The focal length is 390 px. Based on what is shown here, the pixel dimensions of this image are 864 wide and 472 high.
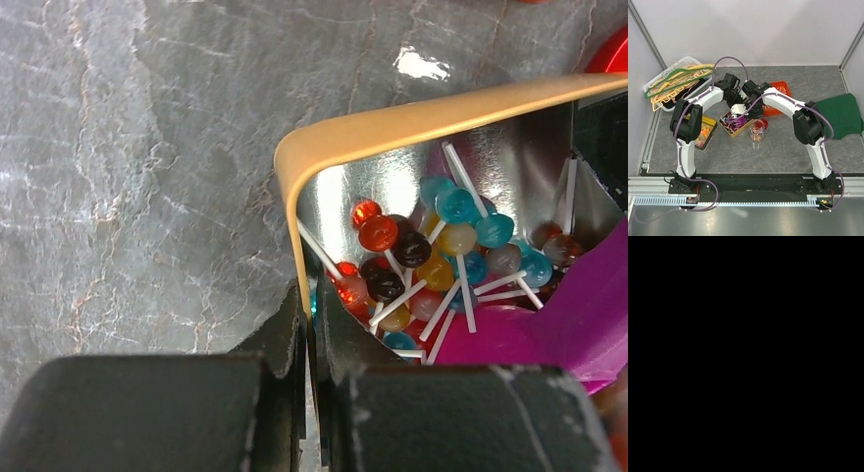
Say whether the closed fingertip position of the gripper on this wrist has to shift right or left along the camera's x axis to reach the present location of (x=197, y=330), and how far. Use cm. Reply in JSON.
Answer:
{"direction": "left", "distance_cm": 5.7}

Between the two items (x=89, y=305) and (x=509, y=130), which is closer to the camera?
(x=509, y=130)

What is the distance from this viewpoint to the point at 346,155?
9.3 centimetres

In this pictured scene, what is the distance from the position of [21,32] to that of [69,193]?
0.198 ft

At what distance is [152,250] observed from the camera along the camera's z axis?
16.9cm

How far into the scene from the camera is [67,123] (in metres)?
0.151

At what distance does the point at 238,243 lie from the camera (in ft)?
0.557

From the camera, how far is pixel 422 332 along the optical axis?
0.506ft

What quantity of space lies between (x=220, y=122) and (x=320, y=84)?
4.3cm

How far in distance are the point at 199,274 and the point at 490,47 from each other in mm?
153

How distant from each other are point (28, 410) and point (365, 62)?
0.149 meters

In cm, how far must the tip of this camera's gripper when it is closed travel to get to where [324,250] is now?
1.5

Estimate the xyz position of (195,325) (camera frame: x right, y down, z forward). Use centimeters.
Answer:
(-5.9, 4.1, 18.2)

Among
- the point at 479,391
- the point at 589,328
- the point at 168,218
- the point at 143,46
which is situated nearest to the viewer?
the point at 479,391

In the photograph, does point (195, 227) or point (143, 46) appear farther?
point (195, 227)

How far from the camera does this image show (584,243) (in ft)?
0.501

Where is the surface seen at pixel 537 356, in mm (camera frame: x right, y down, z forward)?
(72, 39, 126)

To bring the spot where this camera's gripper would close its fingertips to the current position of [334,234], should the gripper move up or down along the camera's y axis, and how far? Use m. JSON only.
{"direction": "up", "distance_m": 0.020}

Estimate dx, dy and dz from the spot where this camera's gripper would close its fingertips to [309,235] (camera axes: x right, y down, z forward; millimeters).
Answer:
(-2, -19, -1)

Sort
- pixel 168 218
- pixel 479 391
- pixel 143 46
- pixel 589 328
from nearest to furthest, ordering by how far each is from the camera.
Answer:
pixel 479 391
pixel 589 328
pixel 143 46
pixel 168 218

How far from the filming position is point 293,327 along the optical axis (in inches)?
3.68

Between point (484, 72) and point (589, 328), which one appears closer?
point (589, 328)

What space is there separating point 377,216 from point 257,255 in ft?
0.194

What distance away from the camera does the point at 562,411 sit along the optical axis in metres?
0.031

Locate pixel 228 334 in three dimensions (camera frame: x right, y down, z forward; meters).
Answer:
(-0.043, 0.047, 0.184)

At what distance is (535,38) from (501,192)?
0.197 feet

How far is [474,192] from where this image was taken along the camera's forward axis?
0.145m
